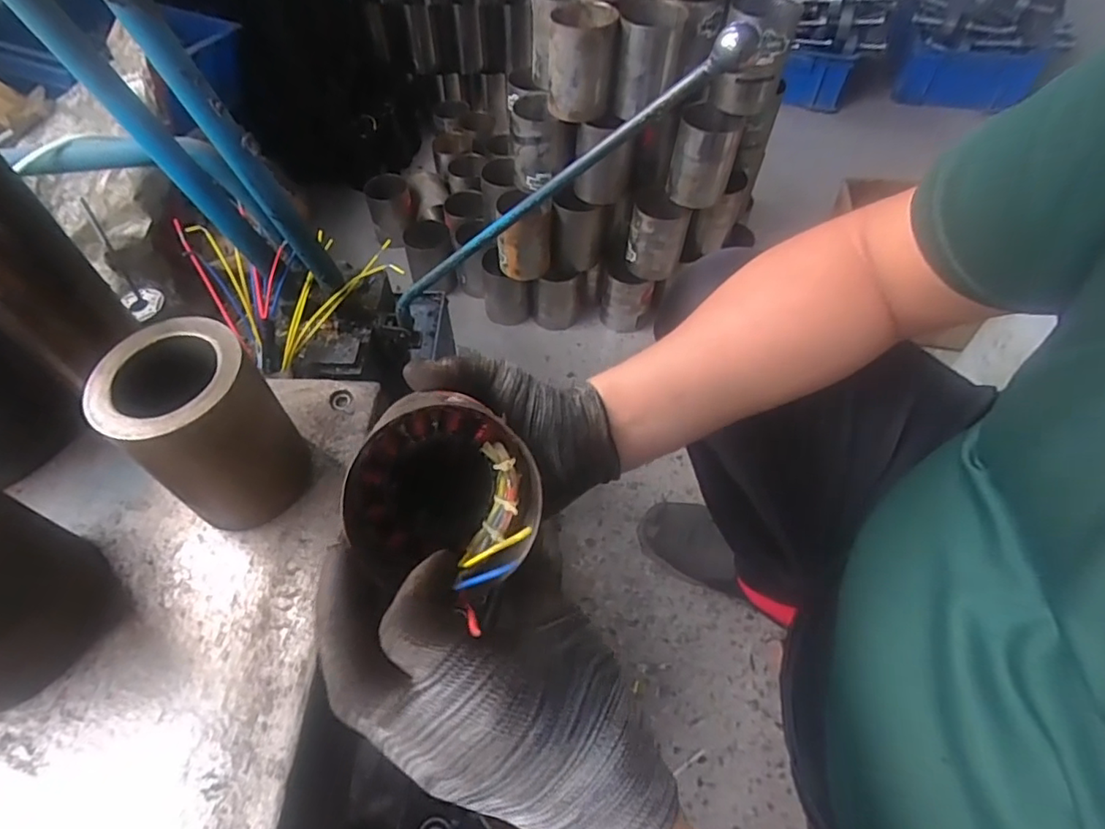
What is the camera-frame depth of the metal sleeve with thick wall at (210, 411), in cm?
38.7
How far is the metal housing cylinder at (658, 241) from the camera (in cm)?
97.4
